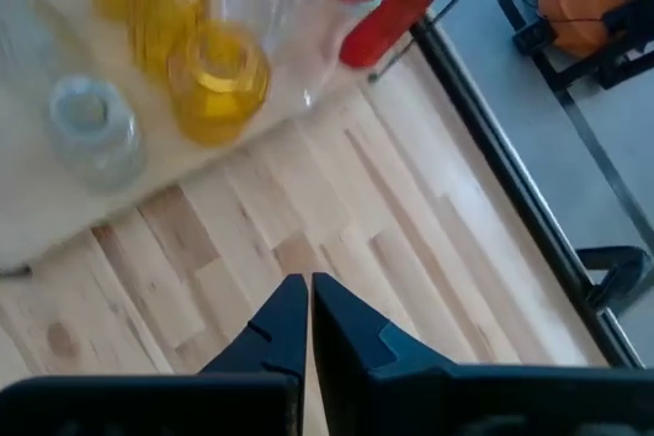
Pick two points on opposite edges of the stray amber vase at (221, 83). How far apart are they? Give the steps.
Real size: about 6.6 cm
Edges: (169, 83), (267, 83)
Size in the image = 267 - 169 = 98 px
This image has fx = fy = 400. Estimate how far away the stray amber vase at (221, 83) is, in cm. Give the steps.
Depth = focal length * real size / size in the image = 400 * 6.6 / 98 = 26.9 cm
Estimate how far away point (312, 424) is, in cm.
37.4
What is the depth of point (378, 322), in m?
0.075
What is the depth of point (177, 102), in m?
0.284
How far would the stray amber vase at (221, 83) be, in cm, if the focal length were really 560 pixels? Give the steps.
Depth = focal length * real size / size in the image = 560 * 6.6 / 98 = 37.7 cm
